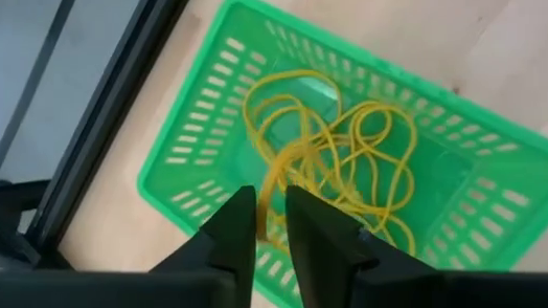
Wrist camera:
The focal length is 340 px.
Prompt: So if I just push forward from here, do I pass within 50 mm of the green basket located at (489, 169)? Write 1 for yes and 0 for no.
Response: 0

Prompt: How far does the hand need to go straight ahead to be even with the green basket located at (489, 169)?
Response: Around 44 mm forward.

